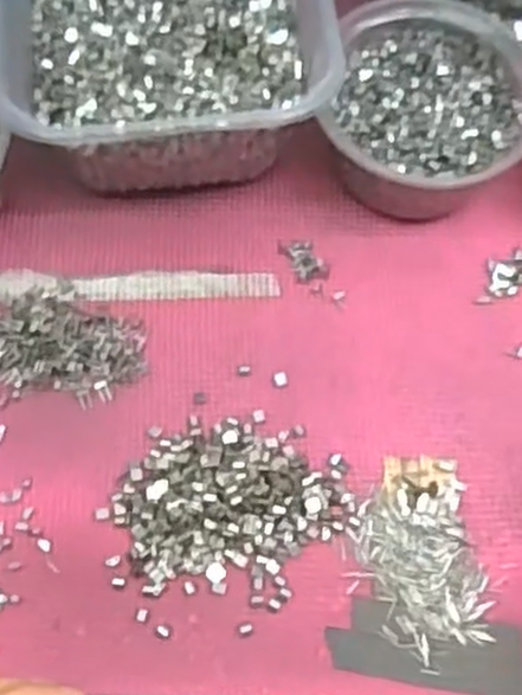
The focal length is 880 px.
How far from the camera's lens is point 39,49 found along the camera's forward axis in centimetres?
48.9

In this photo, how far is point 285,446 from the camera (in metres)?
0.427

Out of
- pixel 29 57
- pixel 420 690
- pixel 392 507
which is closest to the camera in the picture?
pixel 420 690

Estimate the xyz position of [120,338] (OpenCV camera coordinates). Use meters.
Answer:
(-0.073, -0.004, 0.456)

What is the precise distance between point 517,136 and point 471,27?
0.250 feet

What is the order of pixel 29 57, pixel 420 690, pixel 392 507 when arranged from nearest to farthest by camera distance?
pixel 420 690, pixel 392 507, pixel 29 57

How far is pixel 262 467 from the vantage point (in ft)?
1.368

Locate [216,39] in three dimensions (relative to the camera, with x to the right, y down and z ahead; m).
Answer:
(-0.026, -0.170, 0.521)

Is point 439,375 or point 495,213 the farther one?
point 495,213

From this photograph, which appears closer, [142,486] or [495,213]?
[142,486]

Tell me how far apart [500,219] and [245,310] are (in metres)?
0.151

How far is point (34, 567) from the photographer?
1.301 ft

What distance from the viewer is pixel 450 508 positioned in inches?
16.33

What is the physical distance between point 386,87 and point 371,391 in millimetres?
162

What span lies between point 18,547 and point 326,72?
275 millimetres

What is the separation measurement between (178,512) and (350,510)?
0.269 feet

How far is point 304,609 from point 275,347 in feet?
0.448

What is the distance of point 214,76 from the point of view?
0.499m

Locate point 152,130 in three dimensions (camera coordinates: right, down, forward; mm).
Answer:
(-53, -104, 445)

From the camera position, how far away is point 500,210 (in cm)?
49.9

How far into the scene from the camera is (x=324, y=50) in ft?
1.508

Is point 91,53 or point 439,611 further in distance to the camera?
point 91,53

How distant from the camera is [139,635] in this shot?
15.09 inches
